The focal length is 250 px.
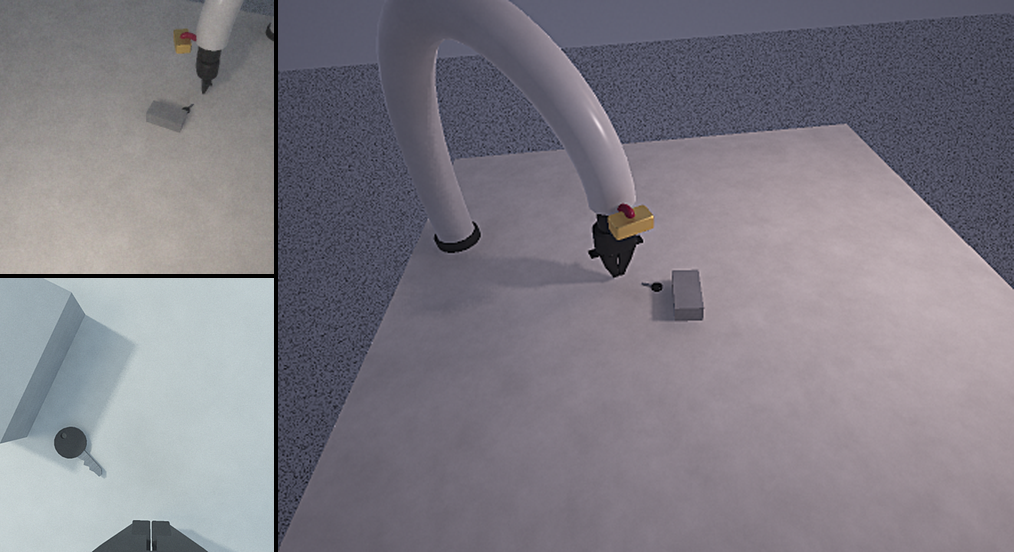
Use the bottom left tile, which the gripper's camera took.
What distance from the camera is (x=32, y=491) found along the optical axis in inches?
6.78

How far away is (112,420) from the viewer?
0.555 ft

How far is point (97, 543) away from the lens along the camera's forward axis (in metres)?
0.172

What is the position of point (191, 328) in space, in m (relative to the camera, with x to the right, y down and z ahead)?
(0.037, -0.058, 0.166)

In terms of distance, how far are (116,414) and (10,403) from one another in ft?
0.206

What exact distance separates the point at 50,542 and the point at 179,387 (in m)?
0.137

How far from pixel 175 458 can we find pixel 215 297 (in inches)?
4.36

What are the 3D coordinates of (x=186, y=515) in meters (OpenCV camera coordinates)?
(0.034, 0.068, 0.170)

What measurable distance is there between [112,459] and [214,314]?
119 mm

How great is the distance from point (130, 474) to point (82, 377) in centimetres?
7.3

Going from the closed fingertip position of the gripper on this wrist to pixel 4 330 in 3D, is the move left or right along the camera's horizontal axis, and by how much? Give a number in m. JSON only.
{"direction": "left", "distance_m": 0.080}

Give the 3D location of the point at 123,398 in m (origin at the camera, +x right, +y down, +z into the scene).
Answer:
(-0.009, -0.011, 0.169)

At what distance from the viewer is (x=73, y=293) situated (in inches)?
6.61

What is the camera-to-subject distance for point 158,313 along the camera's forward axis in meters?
0.167

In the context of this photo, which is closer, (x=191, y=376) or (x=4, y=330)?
(x=4, y=330)

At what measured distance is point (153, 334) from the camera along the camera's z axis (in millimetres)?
167

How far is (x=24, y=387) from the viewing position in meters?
0.138

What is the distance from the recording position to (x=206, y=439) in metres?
0.168

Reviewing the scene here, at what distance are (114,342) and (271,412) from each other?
115 millimetres

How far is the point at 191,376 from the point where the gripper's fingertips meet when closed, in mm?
100

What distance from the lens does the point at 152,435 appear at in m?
0.169
